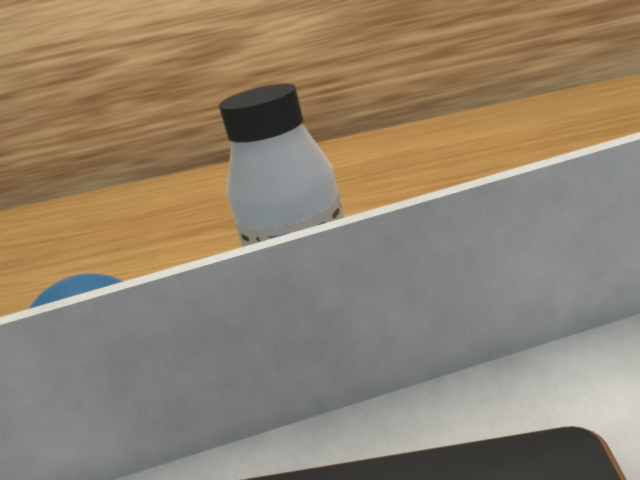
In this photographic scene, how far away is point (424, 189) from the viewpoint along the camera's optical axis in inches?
16.56

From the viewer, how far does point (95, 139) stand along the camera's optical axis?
0.584m

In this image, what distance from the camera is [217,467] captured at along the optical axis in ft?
0.762

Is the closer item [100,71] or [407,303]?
[407,303]

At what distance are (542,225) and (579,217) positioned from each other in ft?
0.046

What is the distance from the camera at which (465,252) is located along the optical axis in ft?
0.755

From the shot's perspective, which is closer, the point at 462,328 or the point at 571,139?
the point at 462,328

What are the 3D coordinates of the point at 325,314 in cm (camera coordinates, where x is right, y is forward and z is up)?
(0.2, 22.9, -2.6)

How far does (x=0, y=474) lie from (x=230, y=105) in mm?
154

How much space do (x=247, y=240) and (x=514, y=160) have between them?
0.238m

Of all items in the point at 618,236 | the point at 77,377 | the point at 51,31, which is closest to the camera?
the point at 77,377

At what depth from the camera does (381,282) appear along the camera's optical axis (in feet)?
0.749

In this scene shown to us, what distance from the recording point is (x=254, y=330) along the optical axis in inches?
8.89

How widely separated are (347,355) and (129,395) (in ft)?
0.253

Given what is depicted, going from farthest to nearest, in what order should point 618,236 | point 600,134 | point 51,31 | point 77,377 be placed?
point 51,31 → point 600,134 → point 618,236 → point 77,377

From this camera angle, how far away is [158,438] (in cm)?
23.5

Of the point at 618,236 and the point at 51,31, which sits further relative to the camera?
the point at 51,31

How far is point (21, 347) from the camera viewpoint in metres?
0.212

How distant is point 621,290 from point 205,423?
0.164m

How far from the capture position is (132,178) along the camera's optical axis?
0.600 m

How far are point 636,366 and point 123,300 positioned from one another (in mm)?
178

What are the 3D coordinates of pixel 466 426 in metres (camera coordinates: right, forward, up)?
(0.050, 0.223, -0.063)

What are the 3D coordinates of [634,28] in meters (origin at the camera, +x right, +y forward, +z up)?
(0.259, 0.542, 0.174)
